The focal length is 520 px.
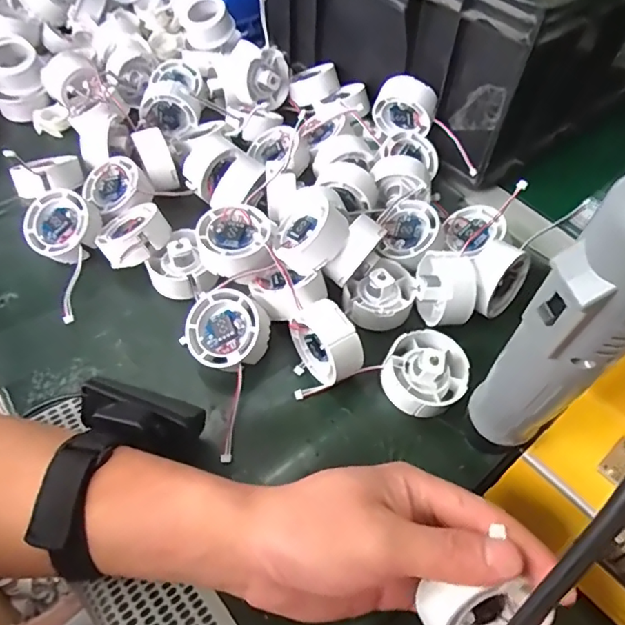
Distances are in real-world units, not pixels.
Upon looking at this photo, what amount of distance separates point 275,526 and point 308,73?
1.499 feet

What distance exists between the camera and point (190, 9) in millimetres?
570

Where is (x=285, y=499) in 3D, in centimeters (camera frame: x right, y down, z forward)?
(-1.2, 8.4, 23.6)

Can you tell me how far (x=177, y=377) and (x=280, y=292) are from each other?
0.095 m

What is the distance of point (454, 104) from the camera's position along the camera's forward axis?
461mm

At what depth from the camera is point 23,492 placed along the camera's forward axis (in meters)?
0.265

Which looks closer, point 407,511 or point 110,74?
point 407,511

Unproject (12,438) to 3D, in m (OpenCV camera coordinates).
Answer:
(-0.156, 0.065, 0.271)

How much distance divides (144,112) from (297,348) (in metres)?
0.294

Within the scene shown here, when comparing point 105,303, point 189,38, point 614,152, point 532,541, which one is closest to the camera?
point 532,541

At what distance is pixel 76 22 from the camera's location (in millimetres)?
576

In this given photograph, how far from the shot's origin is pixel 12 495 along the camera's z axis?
10.33 inches

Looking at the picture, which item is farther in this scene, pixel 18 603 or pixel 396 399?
pixel 18 603

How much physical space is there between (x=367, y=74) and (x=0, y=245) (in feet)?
1.335

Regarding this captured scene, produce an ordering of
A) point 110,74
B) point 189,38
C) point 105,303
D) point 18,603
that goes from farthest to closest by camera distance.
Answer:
point 18,603
point 189,38
point 110,74
point 105,303

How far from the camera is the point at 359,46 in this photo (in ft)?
1.823

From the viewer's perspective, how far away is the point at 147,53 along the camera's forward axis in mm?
552

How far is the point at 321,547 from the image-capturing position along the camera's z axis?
0.708ft

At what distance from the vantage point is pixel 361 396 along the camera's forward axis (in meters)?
0.358

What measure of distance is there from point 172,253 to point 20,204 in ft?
0.544

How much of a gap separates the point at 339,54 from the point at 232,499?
481 mm

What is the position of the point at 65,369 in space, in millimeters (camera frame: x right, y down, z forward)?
(-175, 40, 370)

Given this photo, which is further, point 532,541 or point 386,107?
point 386,107
